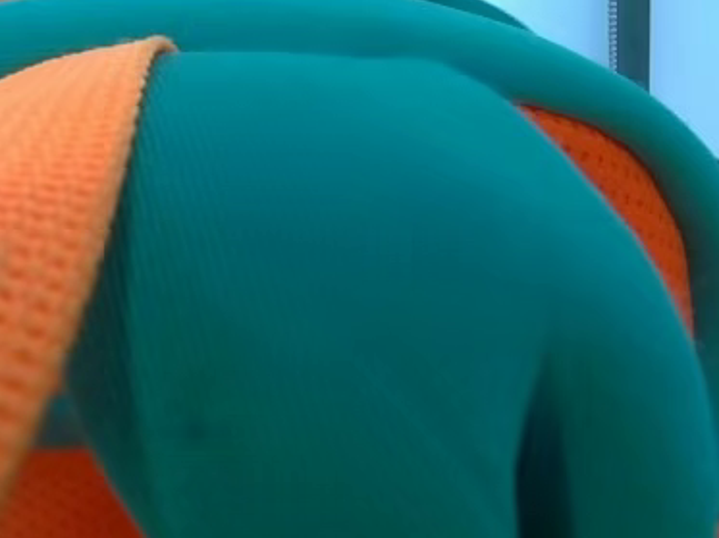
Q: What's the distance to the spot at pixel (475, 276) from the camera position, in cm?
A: It's about 6.2 cm away.
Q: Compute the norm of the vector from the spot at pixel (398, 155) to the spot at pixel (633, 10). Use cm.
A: roughly 74.8 cm
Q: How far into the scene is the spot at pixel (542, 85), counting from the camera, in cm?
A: Around 7.4 cm.
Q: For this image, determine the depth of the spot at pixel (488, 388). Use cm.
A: Close to 6.2 cm.
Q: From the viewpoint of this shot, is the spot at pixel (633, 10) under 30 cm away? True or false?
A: False.
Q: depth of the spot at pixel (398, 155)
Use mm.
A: Its depth is about 57 mm.
